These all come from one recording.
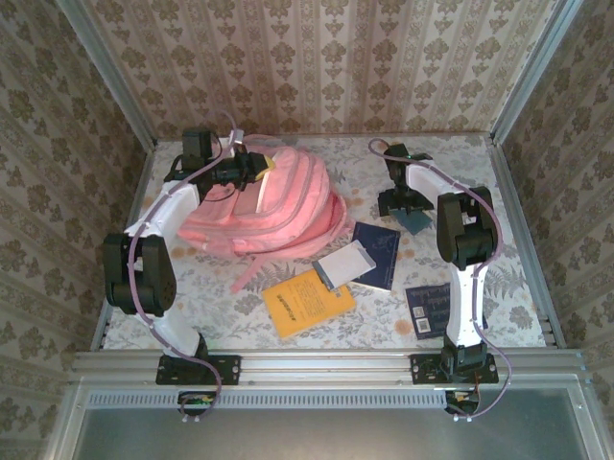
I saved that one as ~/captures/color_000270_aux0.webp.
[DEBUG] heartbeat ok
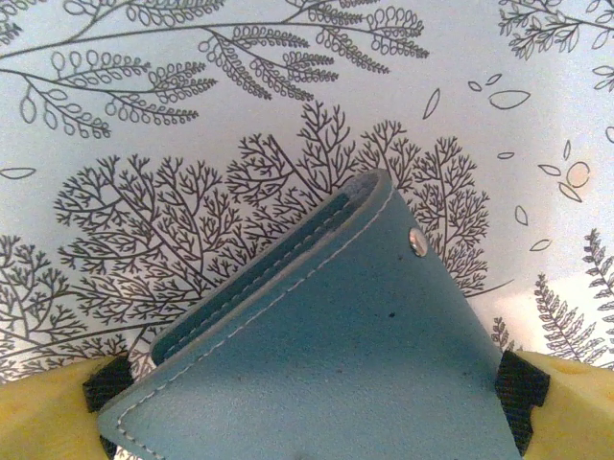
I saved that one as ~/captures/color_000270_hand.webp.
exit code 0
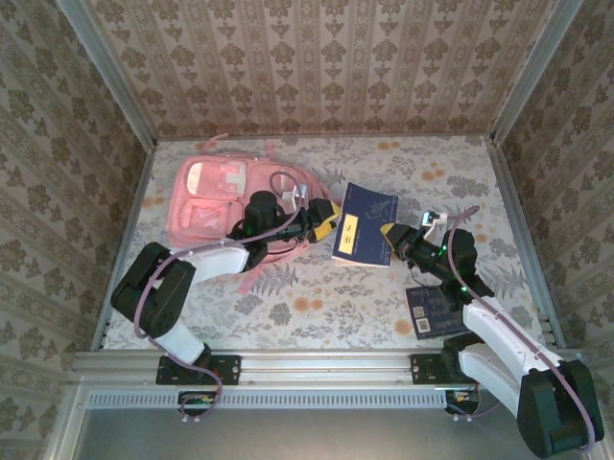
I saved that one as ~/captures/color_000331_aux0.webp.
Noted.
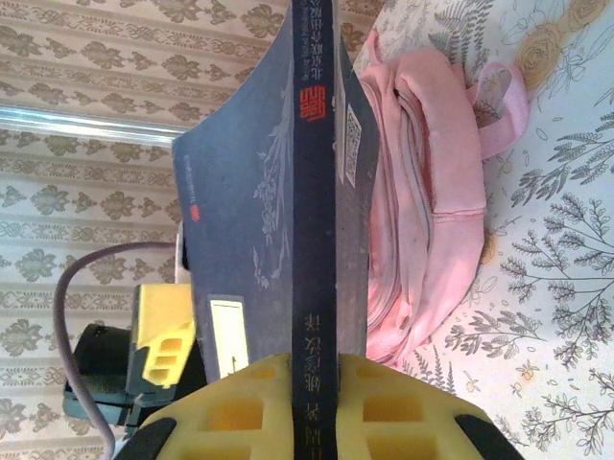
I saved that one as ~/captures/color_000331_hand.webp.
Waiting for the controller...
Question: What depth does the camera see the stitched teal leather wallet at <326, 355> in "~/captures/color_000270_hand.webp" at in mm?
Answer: 83 mm

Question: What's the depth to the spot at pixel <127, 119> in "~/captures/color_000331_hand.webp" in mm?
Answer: 851 mm

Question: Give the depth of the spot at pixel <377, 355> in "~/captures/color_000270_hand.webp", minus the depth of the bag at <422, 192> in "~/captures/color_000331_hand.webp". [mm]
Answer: -196 mm

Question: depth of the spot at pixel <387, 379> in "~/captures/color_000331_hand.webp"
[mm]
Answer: 75 mm

